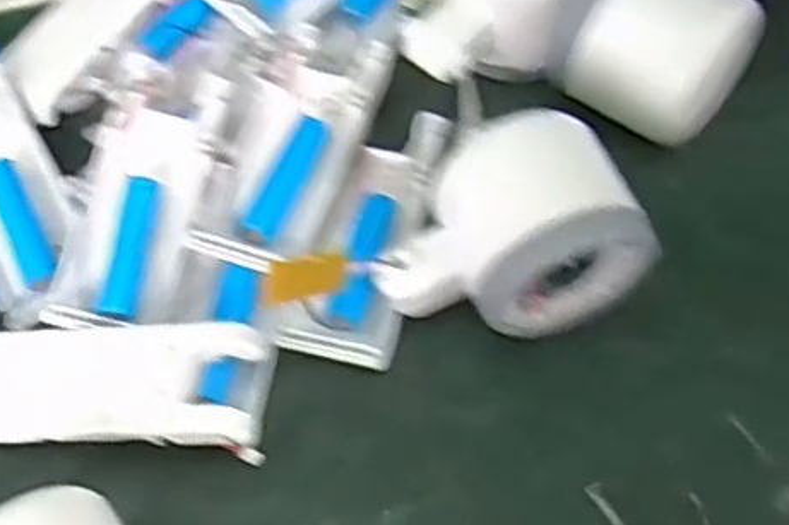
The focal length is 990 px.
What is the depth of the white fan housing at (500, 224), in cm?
32.7
